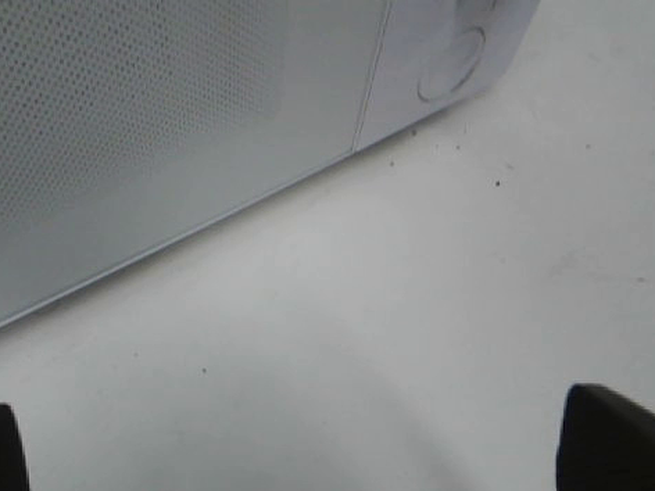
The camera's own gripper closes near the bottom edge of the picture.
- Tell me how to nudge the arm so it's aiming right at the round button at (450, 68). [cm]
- right by 7.2 centimetres / up by 6.1 centimetres
